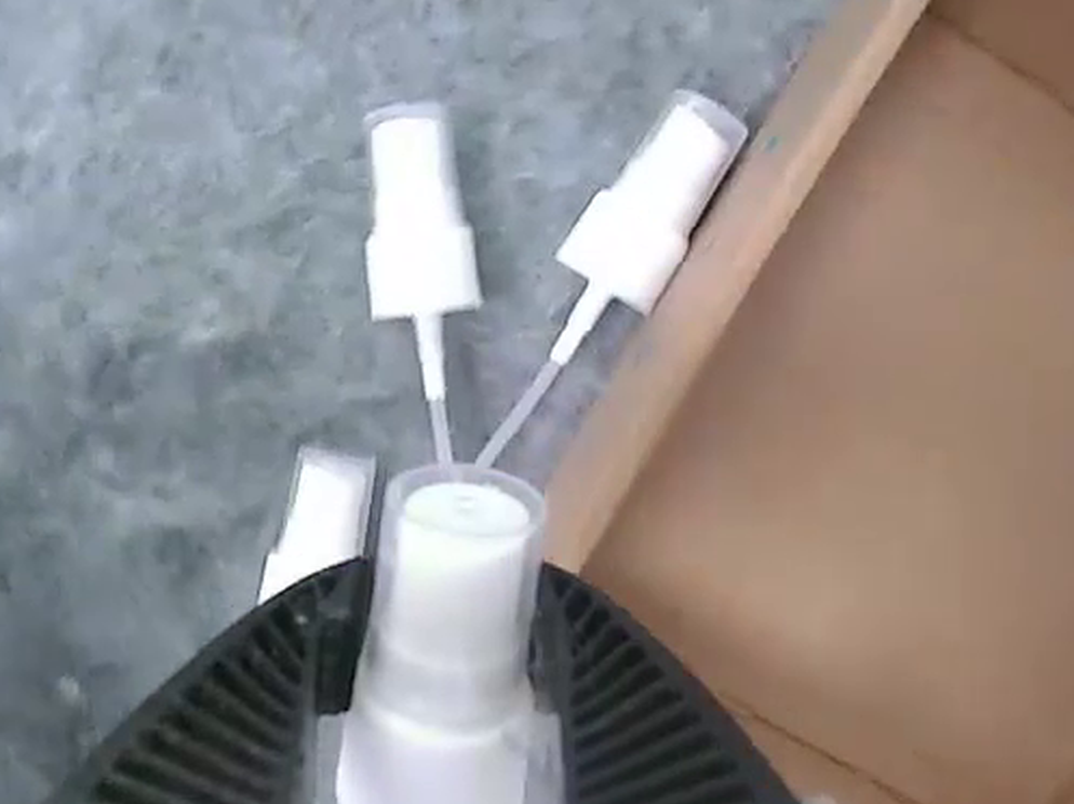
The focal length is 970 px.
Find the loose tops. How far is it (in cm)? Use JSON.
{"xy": [422, 240], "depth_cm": 22.4}
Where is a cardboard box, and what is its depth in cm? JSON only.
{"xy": [908, 413], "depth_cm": 23.9}
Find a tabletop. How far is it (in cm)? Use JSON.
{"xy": [46, 240], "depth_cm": 23.4}
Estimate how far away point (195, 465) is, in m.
0.240
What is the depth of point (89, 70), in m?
0.229
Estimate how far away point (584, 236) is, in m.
0.226
